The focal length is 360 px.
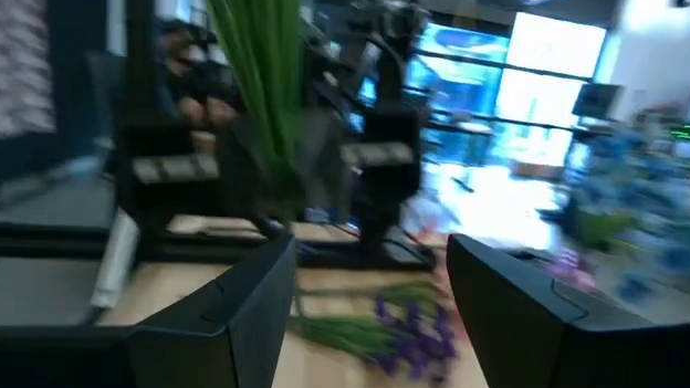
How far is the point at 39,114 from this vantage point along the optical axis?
3006mm

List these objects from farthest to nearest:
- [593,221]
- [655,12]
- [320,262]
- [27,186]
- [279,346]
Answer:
[655,12] > [27,186] > [320,262] > [593,221] > [279,346]

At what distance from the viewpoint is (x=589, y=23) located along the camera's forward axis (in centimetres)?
416.4

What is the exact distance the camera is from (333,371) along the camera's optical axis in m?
0.392

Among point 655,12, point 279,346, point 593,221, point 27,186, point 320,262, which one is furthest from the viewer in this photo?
point 655,12

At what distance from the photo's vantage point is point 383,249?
0.630 metres

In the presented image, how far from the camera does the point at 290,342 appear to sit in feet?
1.401

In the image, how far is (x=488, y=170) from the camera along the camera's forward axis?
14.425 feet

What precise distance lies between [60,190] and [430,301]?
3.611 meters

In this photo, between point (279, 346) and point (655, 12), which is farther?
point (655, 12)

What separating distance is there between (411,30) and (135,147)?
0.387 m

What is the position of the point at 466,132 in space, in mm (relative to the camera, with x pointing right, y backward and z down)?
(1461, -4304, -748)

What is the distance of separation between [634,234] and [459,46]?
4326 mm

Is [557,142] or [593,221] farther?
[557,142]

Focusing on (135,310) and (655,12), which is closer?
(135,310)

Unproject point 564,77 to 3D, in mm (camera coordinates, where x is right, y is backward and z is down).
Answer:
(2626, -4223, -1388)

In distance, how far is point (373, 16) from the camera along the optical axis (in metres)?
0.424

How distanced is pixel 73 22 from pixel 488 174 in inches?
179.15

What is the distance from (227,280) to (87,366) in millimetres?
40

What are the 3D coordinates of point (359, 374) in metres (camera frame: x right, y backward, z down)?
(0.017, -0.393, 0.197)

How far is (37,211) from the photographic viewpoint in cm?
263.8

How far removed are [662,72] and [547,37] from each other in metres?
1.272

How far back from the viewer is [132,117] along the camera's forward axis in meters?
0.209
